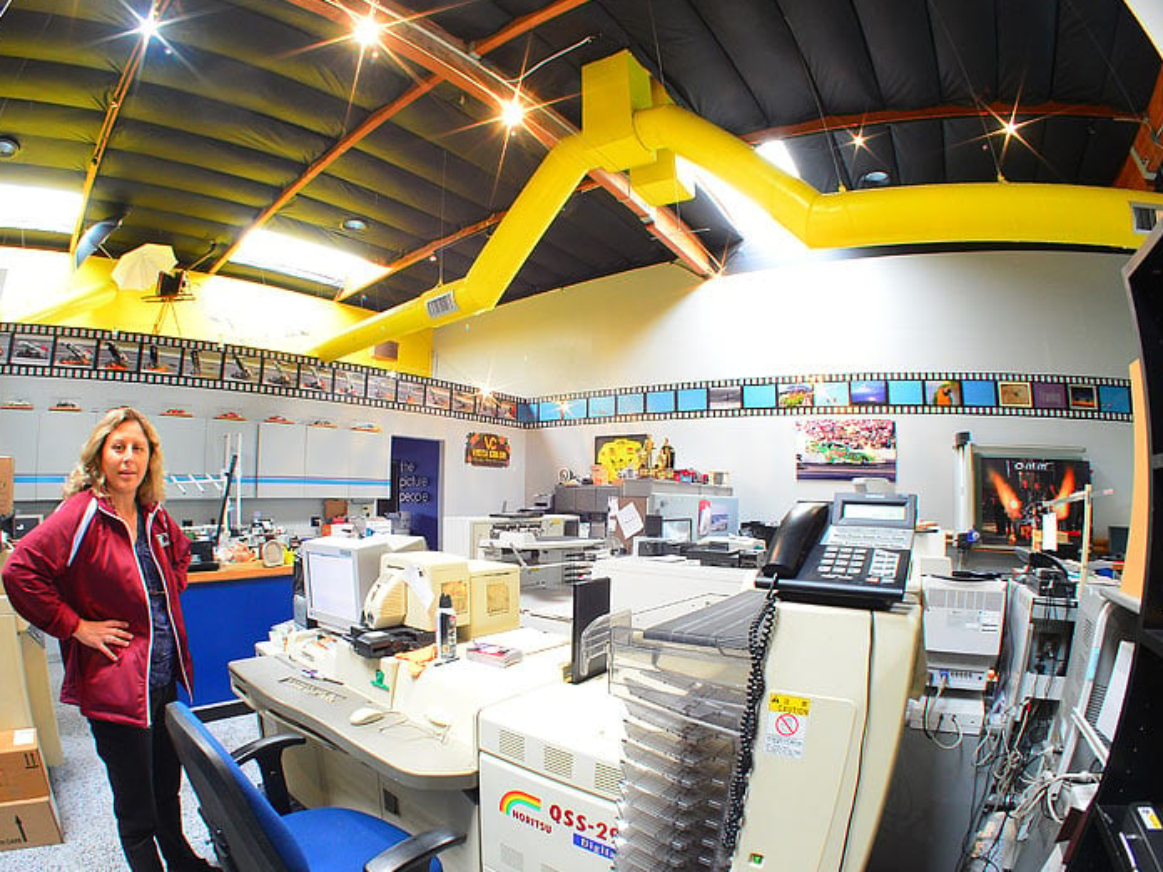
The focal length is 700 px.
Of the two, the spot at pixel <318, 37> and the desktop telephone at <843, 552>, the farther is the desktop telephone at <843, 552>.
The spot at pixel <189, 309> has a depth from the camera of 30.2 inches.
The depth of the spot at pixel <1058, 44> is 27.9 inches.
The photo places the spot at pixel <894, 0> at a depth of 28.4 inches.
